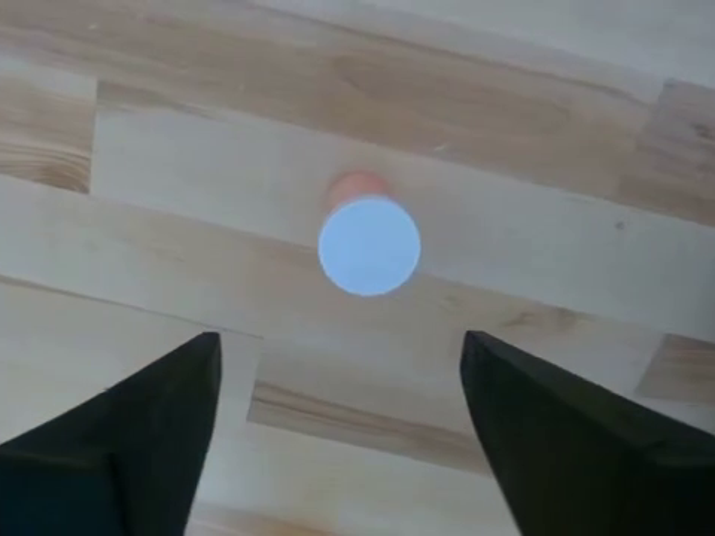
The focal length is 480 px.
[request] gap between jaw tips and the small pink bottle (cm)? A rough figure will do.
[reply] 3
